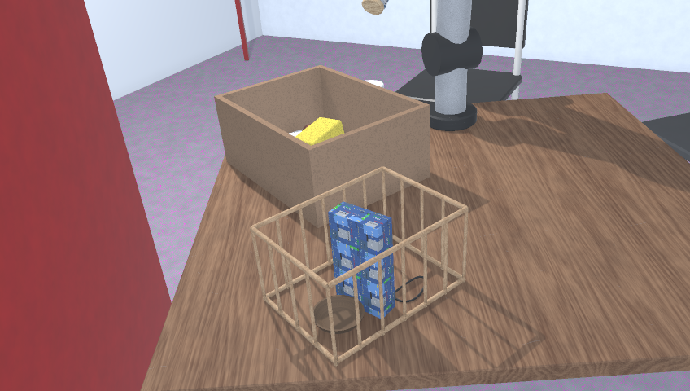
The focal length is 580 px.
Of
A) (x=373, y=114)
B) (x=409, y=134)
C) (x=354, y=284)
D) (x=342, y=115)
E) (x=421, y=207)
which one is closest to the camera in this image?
(x=354, y=284)

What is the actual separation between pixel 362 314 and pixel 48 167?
801 millimetres

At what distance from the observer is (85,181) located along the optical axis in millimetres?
1426

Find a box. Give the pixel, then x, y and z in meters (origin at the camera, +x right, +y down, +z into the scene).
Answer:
[358, 246], at (0.020, 0.075, 0.860)

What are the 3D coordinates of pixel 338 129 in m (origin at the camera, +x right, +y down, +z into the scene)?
(-0.015, -0.142, 1.260)

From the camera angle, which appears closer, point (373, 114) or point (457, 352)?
point (457, 352)

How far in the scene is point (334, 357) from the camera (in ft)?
2.687

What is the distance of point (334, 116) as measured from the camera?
4.898 feet

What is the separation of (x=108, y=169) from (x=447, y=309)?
1058mm

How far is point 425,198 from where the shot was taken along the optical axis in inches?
47.56

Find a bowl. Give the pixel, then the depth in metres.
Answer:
(340,314), 0.915 metres

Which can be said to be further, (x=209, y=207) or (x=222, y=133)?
(x=222, y=133)

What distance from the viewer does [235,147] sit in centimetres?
134.4

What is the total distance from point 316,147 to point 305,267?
329 mm

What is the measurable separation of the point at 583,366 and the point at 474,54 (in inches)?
33.13

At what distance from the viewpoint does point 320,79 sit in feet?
4.875

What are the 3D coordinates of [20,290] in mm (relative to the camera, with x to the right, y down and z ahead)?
(-626, 183, 1121)

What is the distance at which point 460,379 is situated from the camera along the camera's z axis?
810mm

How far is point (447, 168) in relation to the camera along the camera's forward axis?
1.315m
